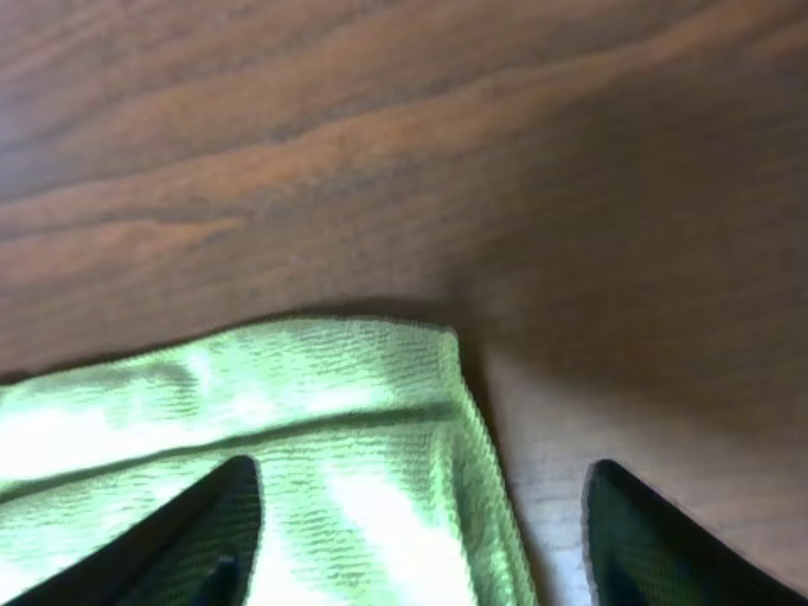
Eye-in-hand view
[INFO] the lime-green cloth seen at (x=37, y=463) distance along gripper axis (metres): 0.054
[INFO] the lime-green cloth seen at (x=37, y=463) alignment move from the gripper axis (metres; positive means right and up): [-0.114, -0.041]
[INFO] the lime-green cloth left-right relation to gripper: left
